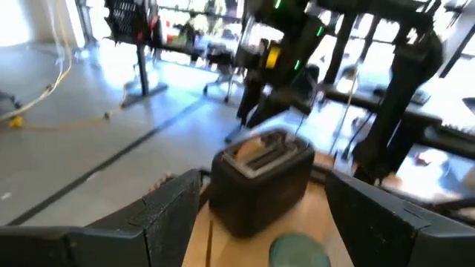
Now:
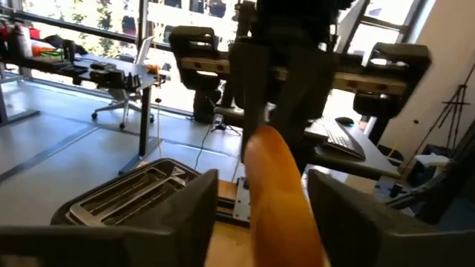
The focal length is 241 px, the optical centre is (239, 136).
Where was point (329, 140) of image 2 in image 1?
[444, 125]
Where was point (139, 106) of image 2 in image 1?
[240, 82]
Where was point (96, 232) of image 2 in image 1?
on the gripper
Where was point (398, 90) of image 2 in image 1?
moved
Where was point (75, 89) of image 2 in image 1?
[190, 67]
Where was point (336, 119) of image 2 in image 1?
[465, 99]
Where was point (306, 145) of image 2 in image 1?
[414, 126]
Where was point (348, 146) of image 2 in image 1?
[472, 131]
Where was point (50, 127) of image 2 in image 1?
[175, 99]
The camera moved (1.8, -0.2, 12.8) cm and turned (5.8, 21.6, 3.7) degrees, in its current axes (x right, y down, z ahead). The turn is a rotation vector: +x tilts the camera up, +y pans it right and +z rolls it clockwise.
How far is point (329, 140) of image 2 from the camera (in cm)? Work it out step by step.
In image 1: (444, 125)
Lens distortion: small
Corrected for the turn = (444, 125) rotated by (-5.8, -21.6, -3.7) degrees = (321, 141)
Parallax in x = 321 - 329 = -8 px, too small to triangulate
Estimated depth ≈ 99.8 cm
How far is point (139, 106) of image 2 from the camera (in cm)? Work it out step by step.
In image 1: (240, 82)
Lens distortion: small
Corrected for the turn = (240, 82) rotated by (-5.8, -21.6, -3.7) degrees = (143, 107)
Parallax in x = 143 - 139 = 4 px, too small to triangulate
Estimated depth ≈ 296.4 cm
